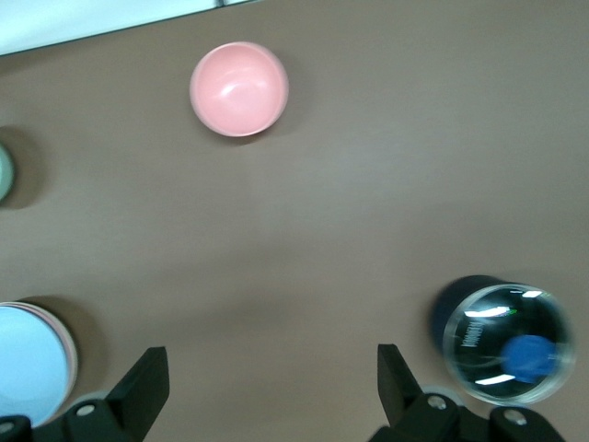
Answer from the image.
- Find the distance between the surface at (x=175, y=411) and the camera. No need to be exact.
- 61 cm.
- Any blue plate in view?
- Yes.
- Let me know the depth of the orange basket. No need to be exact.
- Not in frame.
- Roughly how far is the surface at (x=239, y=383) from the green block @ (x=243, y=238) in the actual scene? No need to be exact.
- Not found.
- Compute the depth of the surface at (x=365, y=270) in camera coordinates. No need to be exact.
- 59 cm.
